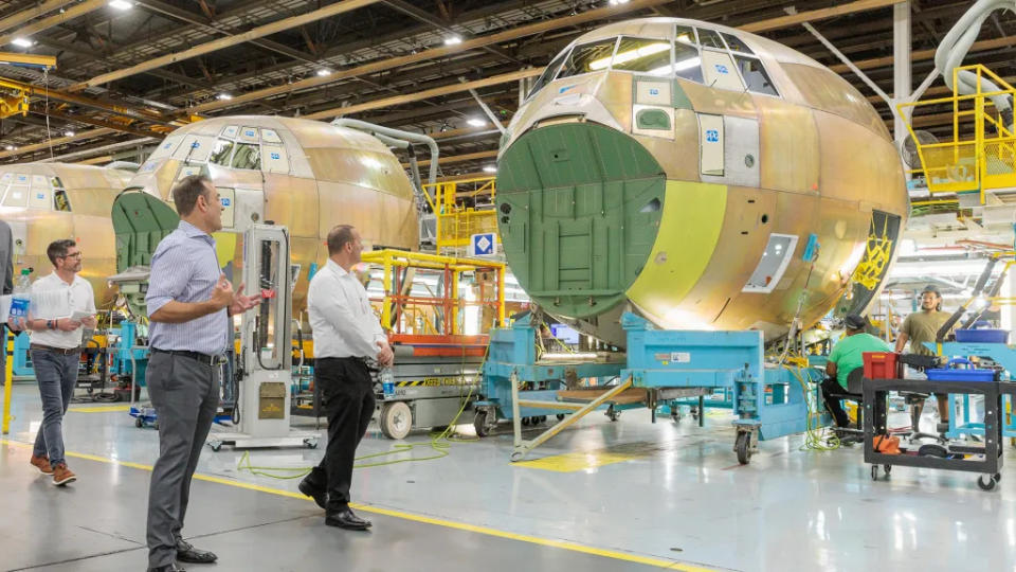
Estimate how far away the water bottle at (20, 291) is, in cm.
615.6
